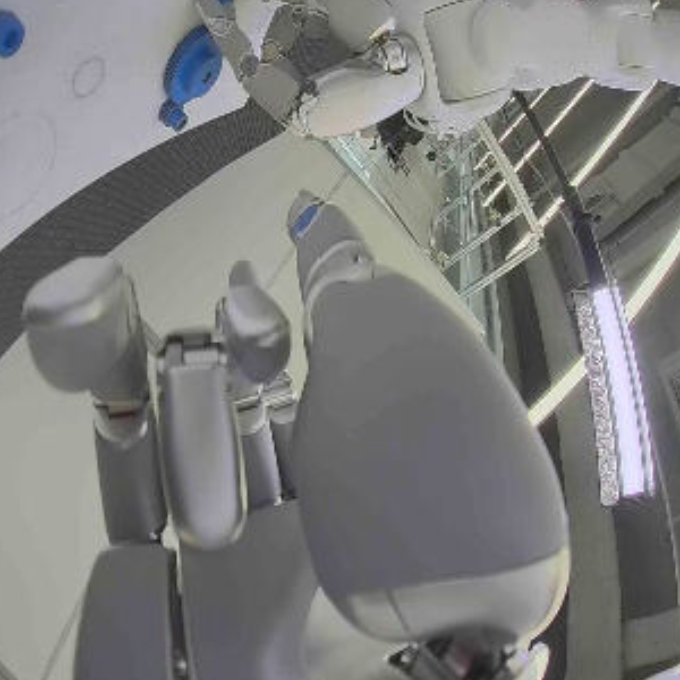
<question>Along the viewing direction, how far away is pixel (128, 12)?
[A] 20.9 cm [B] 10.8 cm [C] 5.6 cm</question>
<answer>[B]</answer>
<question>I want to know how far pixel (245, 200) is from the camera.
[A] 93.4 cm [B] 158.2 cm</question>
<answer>[A]</answer>
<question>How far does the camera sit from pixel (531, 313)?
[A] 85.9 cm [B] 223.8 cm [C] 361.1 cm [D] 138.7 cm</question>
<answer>[B]</answer>
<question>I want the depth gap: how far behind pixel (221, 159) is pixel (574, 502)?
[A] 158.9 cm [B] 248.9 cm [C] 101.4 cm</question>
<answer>[C]</answer>
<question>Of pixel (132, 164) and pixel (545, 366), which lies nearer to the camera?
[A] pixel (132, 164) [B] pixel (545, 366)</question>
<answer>[A]</answer>
